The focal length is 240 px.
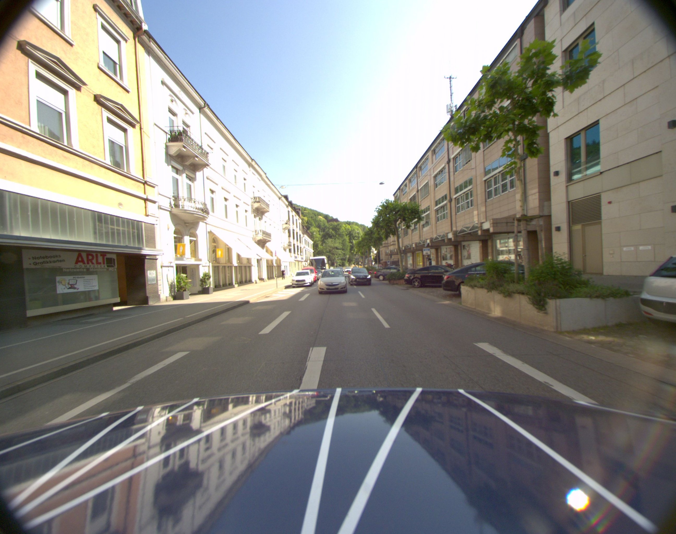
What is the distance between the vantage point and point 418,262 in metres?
42.3

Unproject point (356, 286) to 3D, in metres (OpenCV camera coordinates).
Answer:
(1.38, 1.42, 19.52)

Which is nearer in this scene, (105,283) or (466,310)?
(466,310)

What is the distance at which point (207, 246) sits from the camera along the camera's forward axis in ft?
60.1

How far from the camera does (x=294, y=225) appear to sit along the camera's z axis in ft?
176

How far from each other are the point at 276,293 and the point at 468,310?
13.0m

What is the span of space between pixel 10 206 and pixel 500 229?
22.2 metres

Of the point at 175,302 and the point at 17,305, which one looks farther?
the point at 175,302

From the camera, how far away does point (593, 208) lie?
12.5 m

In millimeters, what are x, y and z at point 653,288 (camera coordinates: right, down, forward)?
(5643, 340, 4264)

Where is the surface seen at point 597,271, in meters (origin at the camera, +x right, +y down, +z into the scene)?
(13.51, 0.11, 12.45)

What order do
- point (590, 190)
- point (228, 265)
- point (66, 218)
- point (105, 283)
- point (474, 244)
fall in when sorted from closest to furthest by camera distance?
point (66, 218)
point (105, 283)
point (590, 190)
point (228, 265)
point (474, 244)

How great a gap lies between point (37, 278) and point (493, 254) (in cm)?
2682

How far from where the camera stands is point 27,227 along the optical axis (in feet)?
24.9

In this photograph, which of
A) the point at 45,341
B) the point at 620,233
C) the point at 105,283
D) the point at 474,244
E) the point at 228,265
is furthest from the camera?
the point at 474,244

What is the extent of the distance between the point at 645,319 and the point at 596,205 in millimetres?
12071

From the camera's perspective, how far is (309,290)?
18484mm

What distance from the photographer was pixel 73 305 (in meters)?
8.97

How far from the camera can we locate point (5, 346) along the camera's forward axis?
6.08 m

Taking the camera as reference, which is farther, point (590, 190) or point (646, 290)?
point (590, 190)

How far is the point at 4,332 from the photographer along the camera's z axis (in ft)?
23.0

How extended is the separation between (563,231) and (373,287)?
1221 centimetres

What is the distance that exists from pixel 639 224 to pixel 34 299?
23593 mm
